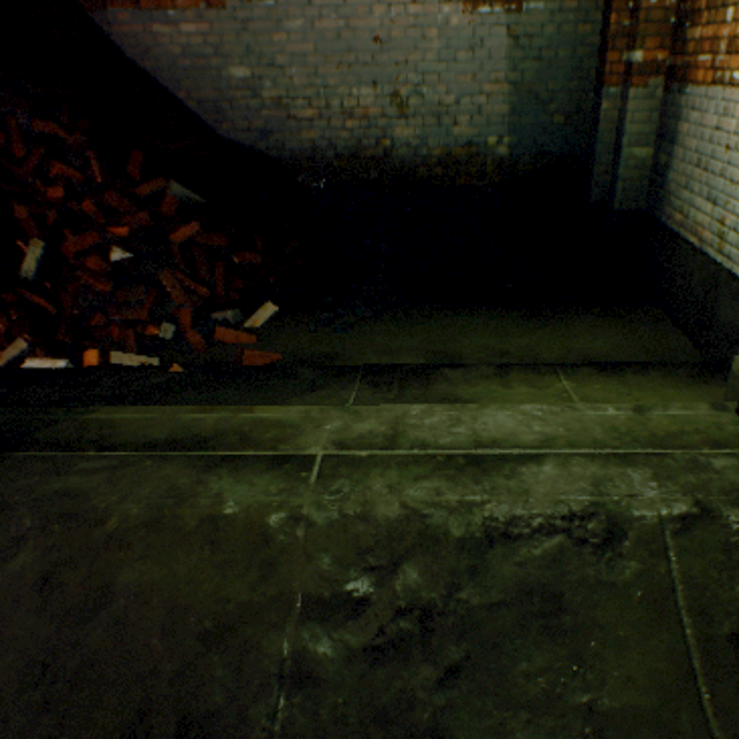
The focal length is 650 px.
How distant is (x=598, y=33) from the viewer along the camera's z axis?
20.1ft

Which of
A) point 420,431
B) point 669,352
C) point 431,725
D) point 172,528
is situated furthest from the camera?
point 669,352

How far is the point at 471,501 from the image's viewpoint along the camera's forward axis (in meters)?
2.26

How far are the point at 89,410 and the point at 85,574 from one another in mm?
1057

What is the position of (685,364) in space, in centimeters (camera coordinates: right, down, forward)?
(203, -2, 403)

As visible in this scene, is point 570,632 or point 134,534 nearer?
point 570,632

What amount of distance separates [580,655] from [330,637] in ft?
2.57

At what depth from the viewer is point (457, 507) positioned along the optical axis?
2.24m

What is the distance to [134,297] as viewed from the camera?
5375 mm

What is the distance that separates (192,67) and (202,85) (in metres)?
0.17

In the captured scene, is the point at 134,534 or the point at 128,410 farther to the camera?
the point at 128,410

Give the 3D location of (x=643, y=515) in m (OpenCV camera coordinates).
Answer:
(0.95, 0.51, 2.14)

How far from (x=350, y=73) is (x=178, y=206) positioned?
2.12 m

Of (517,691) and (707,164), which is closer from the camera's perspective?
(517,691)

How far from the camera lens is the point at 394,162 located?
6.78 m

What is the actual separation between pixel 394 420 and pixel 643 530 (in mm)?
1142

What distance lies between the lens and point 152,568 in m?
2.20

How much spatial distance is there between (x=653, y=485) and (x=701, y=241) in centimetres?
314

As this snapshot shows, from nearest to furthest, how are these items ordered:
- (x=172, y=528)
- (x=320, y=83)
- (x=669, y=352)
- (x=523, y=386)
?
(x=172, y=528) → (x=523, y=386) → (x=669, y=352) → (x=320, y=83)

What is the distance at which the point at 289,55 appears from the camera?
6473 millimetres

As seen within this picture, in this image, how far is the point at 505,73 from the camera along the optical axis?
6355 mm

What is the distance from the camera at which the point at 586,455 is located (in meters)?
2.50

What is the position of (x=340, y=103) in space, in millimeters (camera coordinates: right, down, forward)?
(-262, -2535, 6604)
